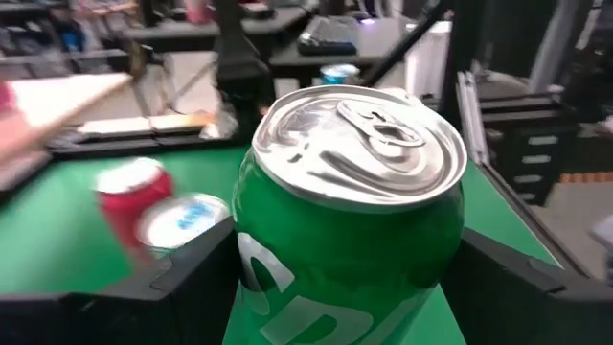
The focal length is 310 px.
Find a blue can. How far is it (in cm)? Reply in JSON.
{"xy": [337, 73], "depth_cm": 44.8}
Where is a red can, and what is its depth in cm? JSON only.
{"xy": [135, 183], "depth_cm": 26.2}
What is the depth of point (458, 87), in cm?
51.1
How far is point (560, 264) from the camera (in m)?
0.306
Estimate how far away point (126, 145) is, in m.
0.573
